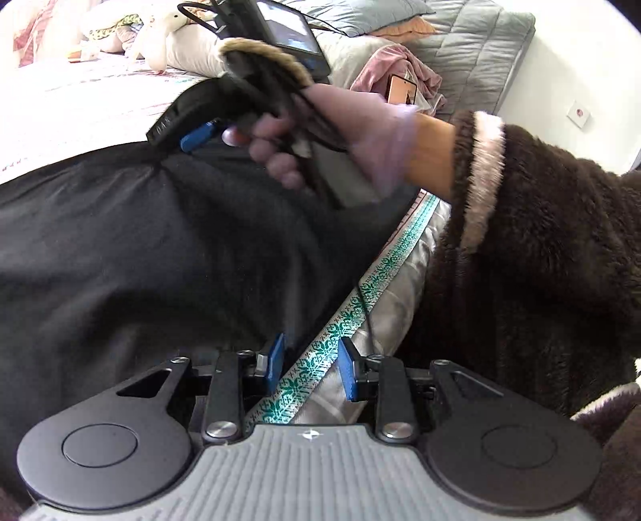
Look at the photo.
For my depth test, please say which of the spot at pixel (234, 374) and the spot at pixel (274, 67) is the farther object. spot at pixel (274, 67)
Please estimate how far the spot at pixel (93, 382) lies from the spot at pixel (347, 318). [millimetres] Leave out the unit. 142
What's the distance between the spot at pixel (87, 200) and the spot at pixel (234, 374), in millimetres? Leave out the unit. 191
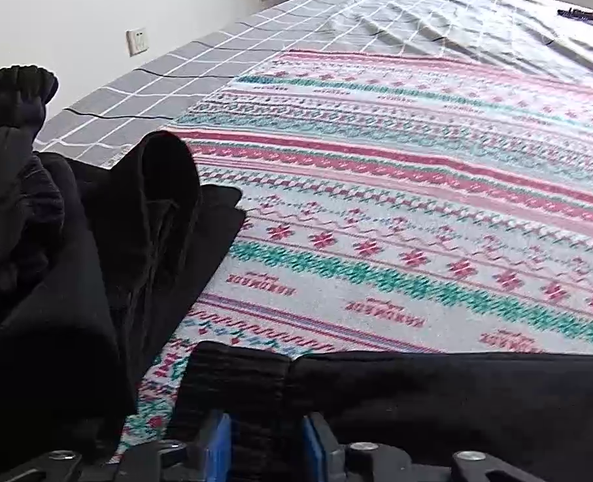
For my depth test, please say which of the spot at pixel (441, 95) and the spot at pixel (75, 429) is the farther object. spot at pixel (441, 95)
Please estimate how far the spot at pixel (441, 95) lies from the spot at pixel (180, 284). [millimetres] Leave out the unit. 367
What's the distance between the spot at pixel (137, 313) and the spot at pixel (233, 101), in millimetres? Leave out the unit. 342
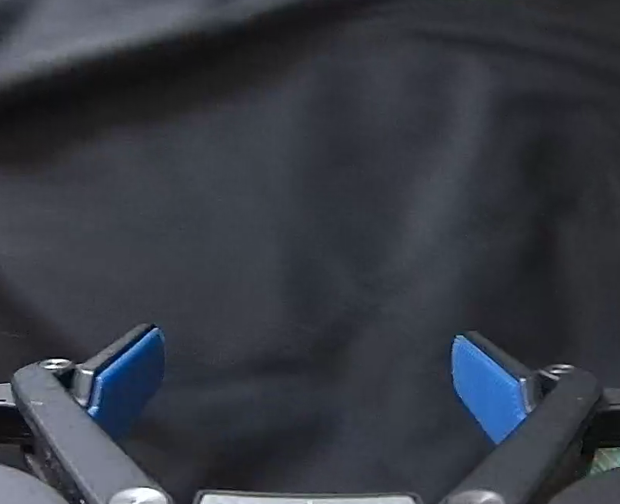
For my depth test, please say which of the spot at pixel (552, 260) and the spot at pixel (254, 405) is the farther object. spot at pixel (552, 260)
Please estimate how far the spot at pixel (177, 272) lies from the spot at pixel (78, 436). [millimetres] Leave out the unit. 123
What's the distance between the spot at pixel (617, 198) and the spot at pixel (187, 21), in millimetres? Leave out the unit. 237
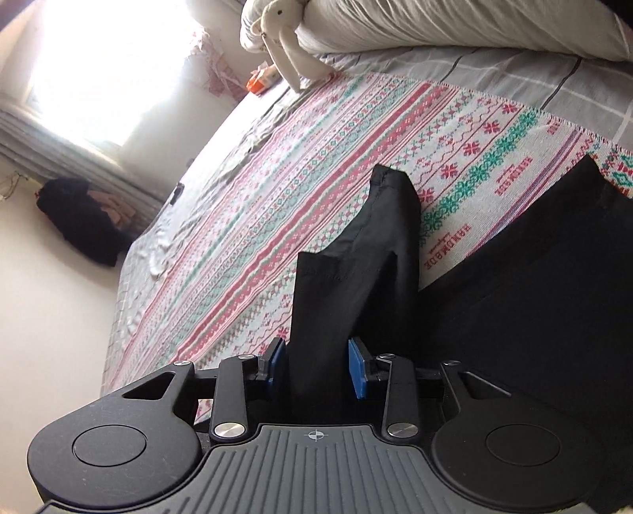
For my depth test, please say which of the spot at pixel (252, 276) and the spot at pixel (121, 375) is the farther object. spot at pixel (121, 375)
Please estimate how far the spot at pixel (383, 121) lies from the spot at pixel (252, 276). [millimetres] Leave out the unit. 233
What's the distance between the spot at pixel (121, 375) and the spot at pixel (192, 356), in millimetres? Leave out the unit. 580
